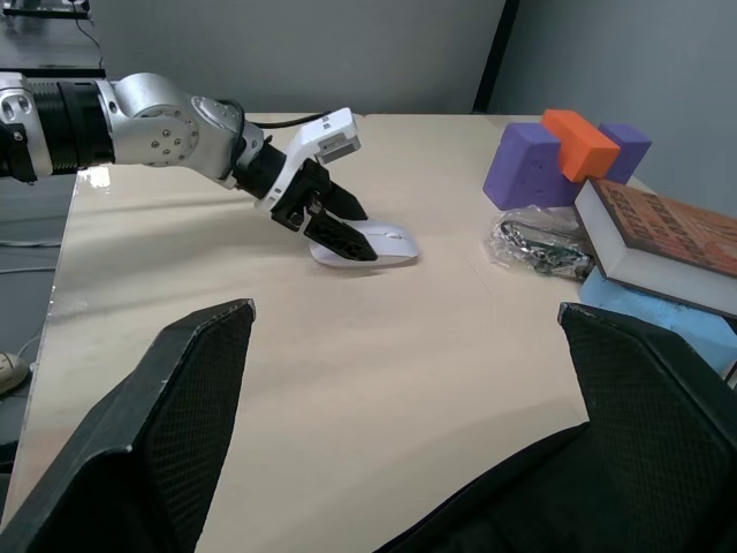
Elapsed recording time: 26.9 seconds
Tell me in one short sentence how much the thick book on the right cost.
I can't tell the book's price from the photo.
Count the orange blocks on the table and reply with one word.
One
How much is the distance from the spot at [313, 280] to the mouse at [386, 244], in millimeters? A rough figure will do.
Close to 87 millimeters.
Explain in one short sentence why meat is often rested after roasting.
Resting lets the juices settle back through the meat so that fewer run out when it is cut.
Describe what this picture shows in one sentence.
A white and black robot arm reaches toward a white computer mouse on a light tabletop, with purple and orange blocks, a plastic bag and a thick book off to the right and black gripper fingers in the foreground.
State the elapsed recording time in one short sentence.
The elapsed recording time is 26.9 seconds.
